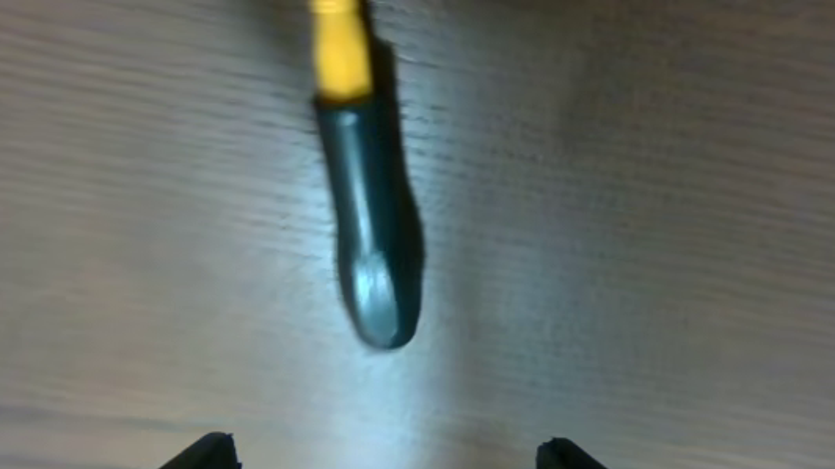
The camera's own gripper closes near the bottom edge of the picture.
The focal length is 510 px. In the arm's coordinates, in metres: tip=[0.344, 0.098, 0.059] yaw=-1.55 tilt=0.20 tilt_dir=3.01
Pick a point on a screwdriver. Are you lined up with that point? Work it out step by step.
Screwdriver: pixel (374, 256)
Where the gripper would land: (393, 291)
Error right in the picture ≈ -0.006 m
Error up in the picture ≈ 0.011 m
Picture right, in the arm's axes = (cos(yaw), sin(yaw)) = (cos(-1.55), sin(-1.55)) = (0.021, -1.000)
Picture up, in the arm's axes = (-sin(yaw), cos(yaw)) = (1.000, 0.021)
Move = error right × picture right + error up × picture up = -0.006 × (0.021, -1.000) + 0.011 × (1.000, 0.021) = (0.011, 0.006) m
Goal = tip + move = (0.344, 0.098) + (0.011, 0.006) = (0.355, 0.104) m
Length of the move = √(0.011² + 0.006²) = 0.013 m
Lined up (within 0.02 m)? 0.013 < 0.02, so yes
